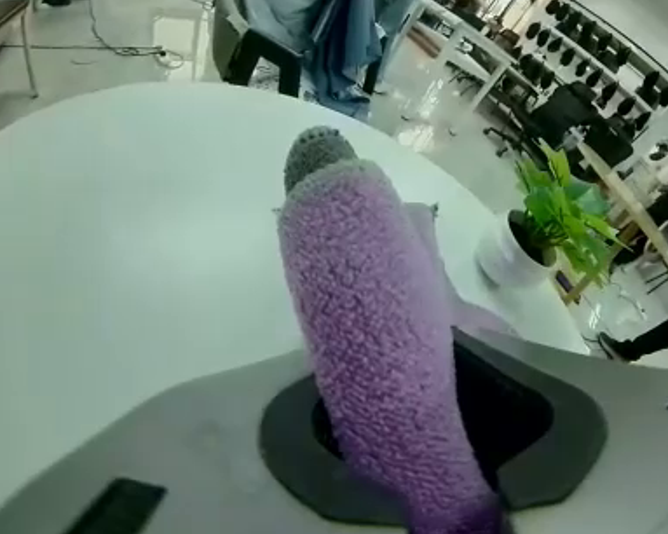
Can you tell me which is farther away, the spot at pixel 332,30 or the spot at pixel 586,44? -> spot at pixel 586,44
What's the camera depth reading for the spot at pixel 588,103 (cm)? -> 140.6
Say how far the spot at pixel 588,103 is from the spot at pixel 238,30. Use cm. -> 300.2
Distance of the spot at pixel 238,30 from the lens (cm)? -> 32.7
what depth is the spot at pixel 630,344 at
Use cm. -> 105.4
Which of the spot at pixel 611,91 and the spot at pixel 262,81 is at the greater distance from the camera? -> spot at pixel 611,91
